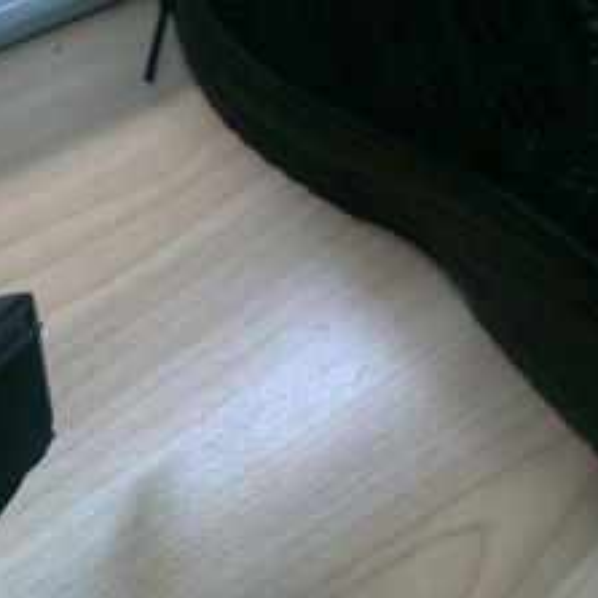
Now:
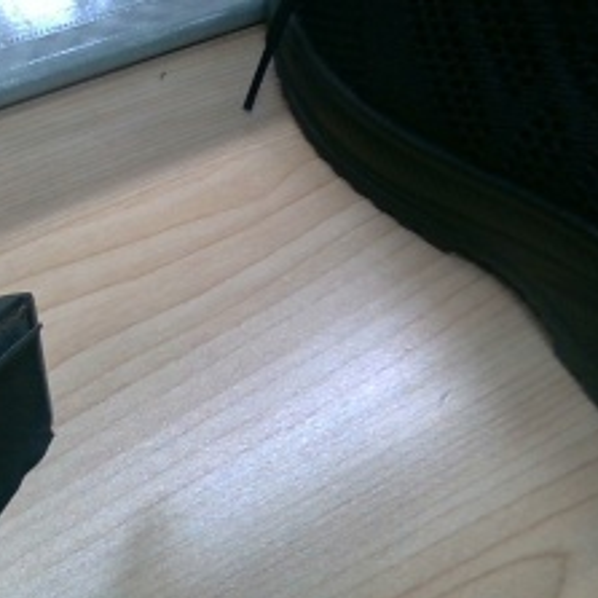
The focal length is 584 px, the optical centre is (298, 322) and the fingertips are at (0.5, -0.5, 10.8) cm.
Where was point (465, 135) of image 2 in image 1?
[362, 95]
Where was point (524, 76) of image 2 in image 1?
[413, 26]
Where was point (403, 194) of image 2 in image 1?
[312, 162]
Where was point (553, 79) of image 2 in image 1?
[441, 27]
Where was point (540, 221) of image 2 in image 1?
[444, 182]
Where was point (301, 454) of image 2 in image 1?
[212, 446]
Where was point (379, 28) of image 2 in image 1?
out of view
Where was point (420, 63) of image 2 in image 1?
[311, 20]
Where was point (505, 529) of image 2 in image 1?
[425, 506]
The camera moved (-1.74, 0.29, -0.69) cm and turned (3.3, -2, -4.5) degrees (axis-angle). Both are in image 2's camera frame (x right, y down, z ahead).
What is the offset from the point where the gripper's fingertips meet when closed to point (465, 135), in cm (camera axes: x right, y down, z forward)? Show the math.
Match in image 1: (362, 95)
Lens distortion: small
Corrected for the turn = (362, 95) rotated by (-3.3, 2, 4.5) degrees = (397, 138)
Shift in x = 397 − 465 = -68 px
Pixels from centre = 397 − 298 = 99 px
Depth = (focal length × move right − pixels from centre × move ahead) / shift = (584 × (-1.74) − 99 × (-0.69)) / (-68) = (-1016.16 − (-68.31)) / (-68) = -947.85 / (-68) = 13.9 cm
Right of the camera = (x − centre x) × depth / focal length = (465 − 298) × 13.9 / 584 = 4.0 cm
Down from the camera = (y − centre y) × depth / focal length = (135 − 322) × 13.9 / 584 = -4.5 cm
Offset = (right, down, depth) − fingertips = (4.0, -4.5, 13.9) − (0.5, -0.5, 10.8) = (3.5, -4.0, 3.1) cm
Would closing now pinch that exact spot? no
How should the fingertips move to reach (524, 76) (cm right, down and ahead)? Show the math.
Match in image 1: (413, 26)
Lens distortion: small
Corrected for the turn = (413, 26) rotated by (-3.3, 2, 4.5) degrees = (452, 75)
Shift in x = 452 − 524 = -72 px
Pixels from centre = 452 − 298 = 154 px
Depth = (focal length × move right − pixels from centre × move ahead) / shift = (584 × (-1.74) − 154 × (-0.69)) / (-72) = (-1016.16 − (-106.26)) / (-72) = -909.9 / (-72) = 12.6 cm
Right of the camera = (x − centre x) × depth / focal length = (524 − 298) × 12.6 / 584 = 4.9 cm
Down from the camera = (y − centre y) × depth / focal length = (76 − 322) × 12.6 / 584 = -5.3 cm
Offset = (right, down, depth) − fingertips = (4.9, -5.3, 12.6) − (0.5, -0.5, 10.8) = (4.4, -4.8, 1.8) cm
Would closing now pinch that exact spot? no
